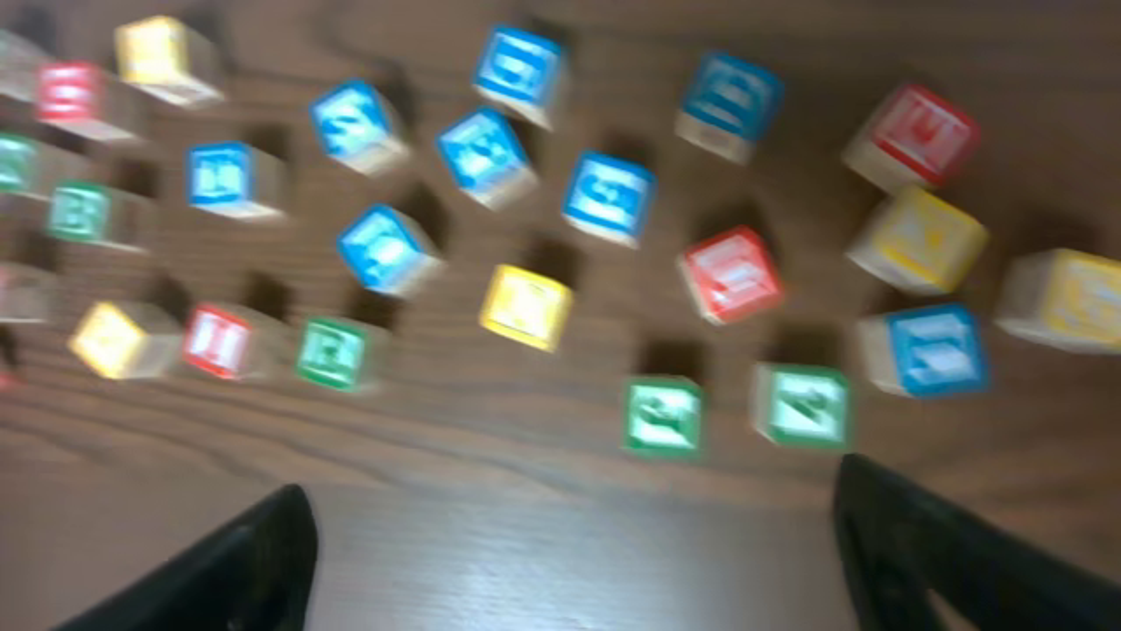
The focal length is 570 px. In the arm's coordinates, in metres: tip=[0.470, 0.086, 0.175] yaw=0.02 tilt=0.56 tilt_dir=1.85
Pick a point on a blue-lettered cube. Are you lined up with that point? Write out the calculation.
Blue-lettered cube: at (608, 198)
Going straight down, the gripper lands at: (617, 427)
Error right in the image: about -0.001 m
Error up in the image: about 0.101 m
Image right, in the arm's axes = (cos(yaw), sin(yaw)) = (cos(0.02), sin(0.02)) = (1.000, 0.020)
Image up, in the arm's axes = (-sin(yaw), cos(yaw)) = (-0.020, 1.000)
Move = error right * image right + error up * image up = -0.001 * (1.000, 0.020) + 0.101 * (-0.020, 1.000) = (-0.003, 0.101) m
New position = tip + move = (0.470, 0.086) + (-0.003, 0.101) = (0.467, 0.187) m
Distance to move = sqrt((-0.003)^2 + 0.101^2) = 0.101 m
Lined up (within 0.02 m)? 0.101 >= 0.02, so no
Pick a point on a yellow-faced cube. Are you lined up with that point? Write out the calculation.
Yellow-faced cube: at (528, 304)
Going straight down, the gripper lands at: (617, 427)
Error right in the image: about -0.037 m
Error up in the image: about 0.056 m
Image right, in the arm's axes = (cos(yaw), sin(yaw)) = (cos(0.02), sin(0.02)) = (1.000, 0.020)
Image up, in the arm's axes = (-sin(yaw), cos(yaw)) = (-0.020, 1.000)
Move = error right * image right + error up * image up = -0.037 * (1.000, 0.020) + 0.056 * (-0.020, 1.000) = (-0.038, 0.055) m
New position = tip + move = (0.470, 0.086) + (-0.038, 0.055) = (0.432, 0.141) m
Distance to move = sqrt((-0.038)^2 + 0.055^2) = 0.067 m
Lined up (within 0.02 m)? 0.067 >= 0.02, so no
